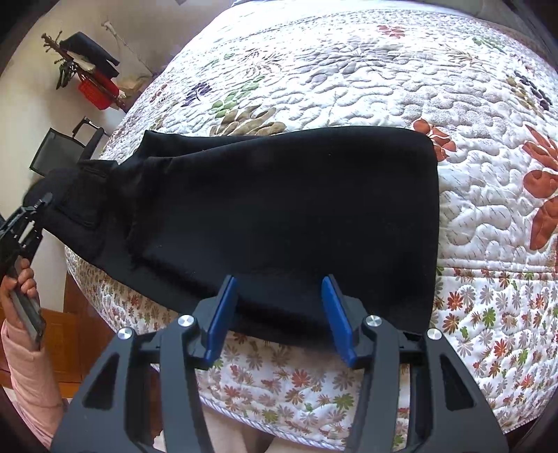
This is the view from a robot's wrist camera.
Prompt: Locate the pants and estimate the distance from the camera (inches).
Response: 279,216, 6 inches

Prompt: Locate a quilt with one point.
Response: 384,87

Prompt: how far away is the surface at 403,146 from the camera in this shot
(in inches)
Response: 5 inches

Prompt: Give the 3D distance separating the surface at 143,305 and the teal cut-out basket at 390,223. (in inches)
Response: not in view

